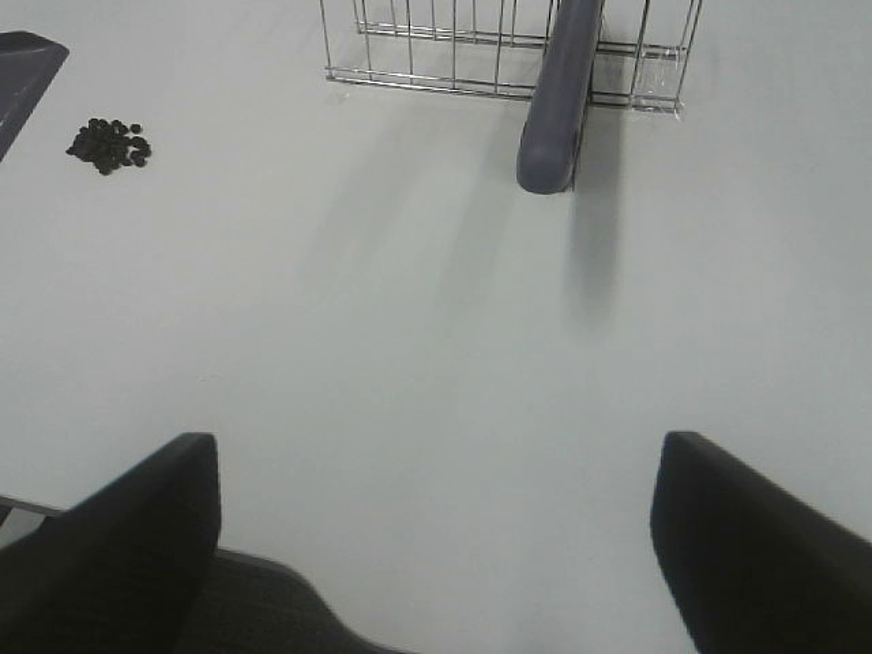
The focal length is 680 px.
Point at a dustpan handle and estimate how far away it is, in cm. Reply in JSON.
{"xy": [552, 130], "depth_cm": 32.9}
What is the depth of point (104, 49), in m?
0.627
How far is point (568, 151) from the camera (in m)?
0.326
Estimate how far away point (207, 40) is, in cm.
63.3
